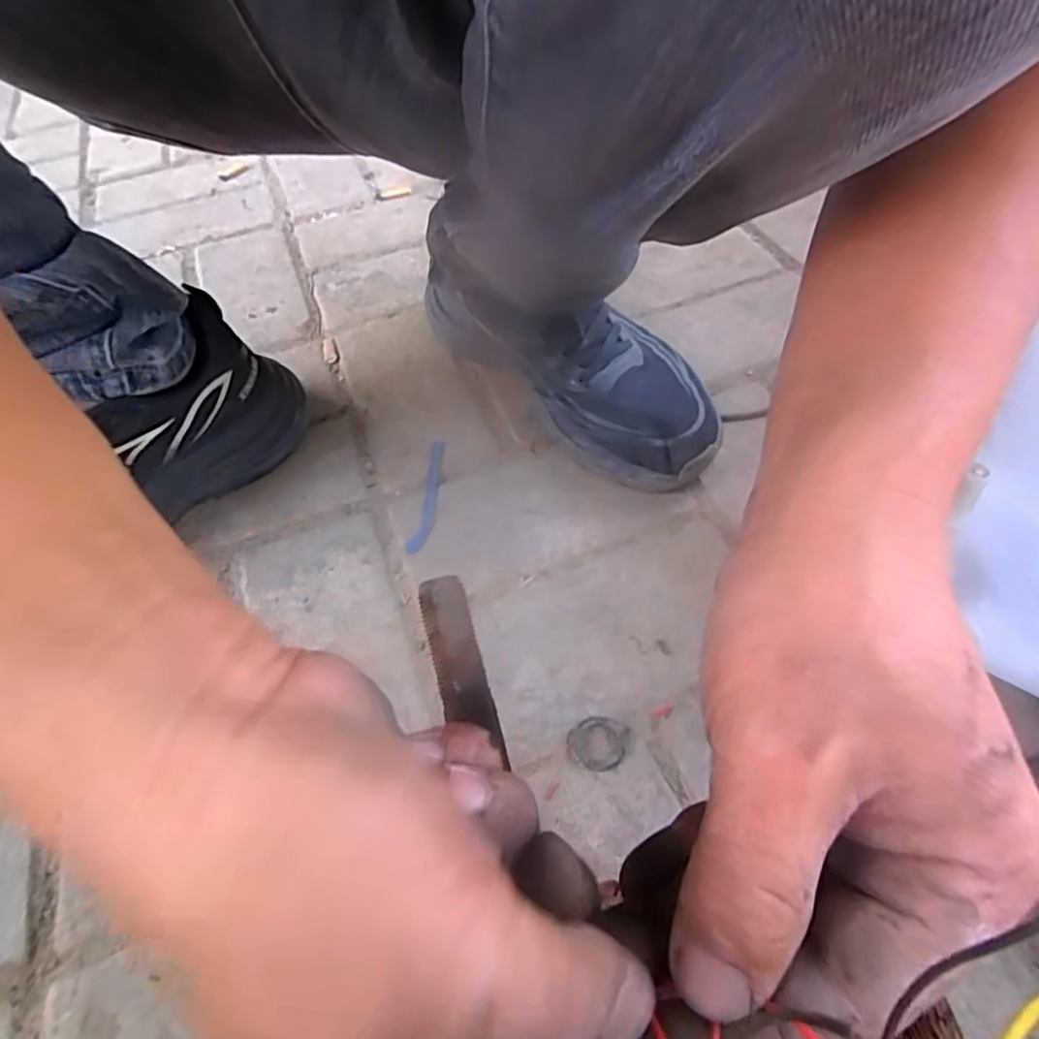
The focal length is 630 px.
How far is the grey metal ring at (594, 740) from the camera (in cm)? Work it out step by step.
Edge pixels: (565, 742), (629, 742)
Actual size: about 3.2 cm
Size in pixels = 629 - 565 = 64 px
Depth = focal length * actual size / size in pixels = 630 * 3.2 / 64 = 31.5 cm
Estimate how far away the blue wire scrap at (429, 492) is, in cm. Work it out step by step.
Edge pixels: (444, 442), (414, 554)
Actual size: about 7.8 cm
Size in pixels = sqrt((444 - 414)^2 + (554 - 442)^2) = 116 px
Depth = focal length * actual size / size in pixels = 630 * 7.8 / 116 = 42.4 cm
